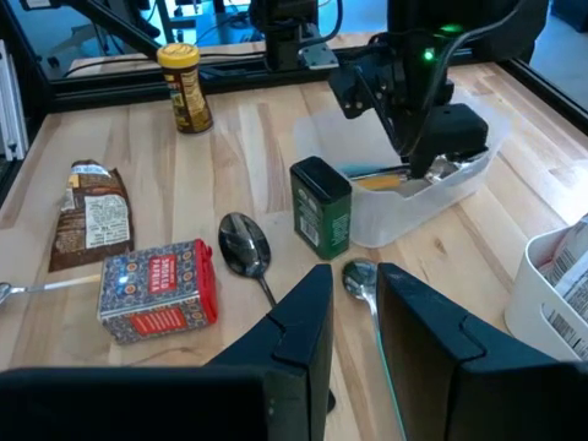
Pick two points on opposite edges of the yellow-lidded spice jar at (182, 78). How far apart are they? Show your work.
Actual span ~ 10.9 cm
Opposite edges: (175, 43), (193, 132)
Span in the image = sqrt((193 - 175)**2 + (132 - 43)**2) = 91 px
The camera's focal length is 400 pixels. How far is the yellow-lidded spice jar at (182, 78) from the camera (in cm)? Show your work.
Distance from the camera = focal length * actual span / span in the image = 400 * 10.9 / 91 = 47.9 cm
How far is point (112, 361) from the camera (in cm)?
31.1
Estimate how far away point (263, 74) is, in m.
0.623
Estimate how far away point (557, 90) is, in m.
0.599
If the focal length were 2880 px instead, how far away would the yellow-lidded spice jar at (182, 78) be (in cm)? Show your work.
Distance from the camera = focal length * actual span / span in the image = 2880 * 10.9 / 91 = 345.0 cm
